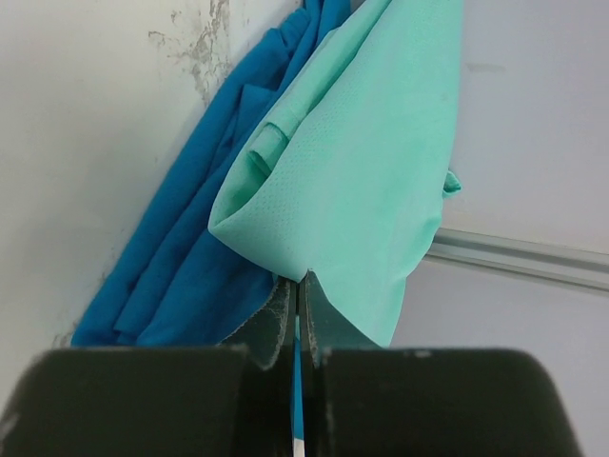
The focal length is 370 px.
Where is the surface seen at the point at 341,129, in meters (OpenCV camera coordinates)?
(0.014, -0.037, 0.140)

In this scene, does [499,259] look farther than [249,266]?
Yes

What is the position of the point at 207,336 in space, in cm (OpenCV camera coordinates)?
(-3.4, 3.8, 13.1)

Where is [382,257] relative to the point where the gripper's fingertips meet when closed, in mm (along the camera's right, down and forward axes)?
(49, -4, 73)

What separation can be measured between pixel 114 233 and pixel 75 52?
0.055 meters

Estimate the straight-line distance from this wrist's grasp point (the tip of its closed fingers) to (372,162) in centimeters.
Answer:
7.6

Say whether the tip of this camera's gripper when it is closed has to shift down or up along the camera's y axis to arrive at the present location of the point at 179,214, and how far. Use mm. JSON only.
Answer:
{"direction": "up", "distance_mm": 26}

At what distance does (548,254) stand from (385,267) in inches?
8.75

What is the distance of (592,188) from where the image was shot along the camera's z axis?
0.274 m

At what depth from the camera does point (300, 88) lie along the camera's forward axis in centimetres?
13.9

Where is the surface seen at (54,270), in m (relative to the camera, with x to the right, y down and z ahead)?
(-0.073, 0.012, 0.109)

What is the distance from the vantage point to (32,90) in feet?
0.317

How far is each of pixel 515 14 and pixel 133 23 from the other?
18.9cm

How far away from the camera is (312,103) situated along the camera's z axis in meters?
0.140

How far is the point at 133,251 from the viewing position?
0.124m

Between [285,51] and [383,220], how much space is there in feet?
0.334

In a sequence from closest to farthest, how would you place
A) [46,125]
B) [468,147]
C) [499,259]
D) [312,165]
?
[46,125] < [312,165] < [468,147] < [499,259]

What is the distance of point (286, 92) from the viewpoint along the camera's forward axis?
139mm

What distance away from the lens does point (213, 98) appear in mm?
150

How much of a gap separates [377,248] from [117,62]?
0.154 m

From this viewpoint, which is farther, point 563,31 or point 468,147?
point 468,147

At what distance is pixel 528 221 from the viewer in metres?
0.336

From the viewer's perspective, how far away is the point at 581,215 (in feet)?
0.997

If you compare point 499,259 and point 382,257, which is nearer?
point 382,257

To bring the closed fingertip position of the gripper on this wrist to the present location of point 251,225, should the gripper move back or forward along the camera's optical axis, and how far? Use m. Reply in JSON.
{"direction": "back", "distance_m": 0.032}

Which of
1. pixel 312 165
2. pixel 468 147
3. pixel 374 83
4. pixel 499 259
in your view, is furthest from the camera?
pixel 499 259

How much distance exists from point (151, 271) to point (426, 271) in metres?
0.344
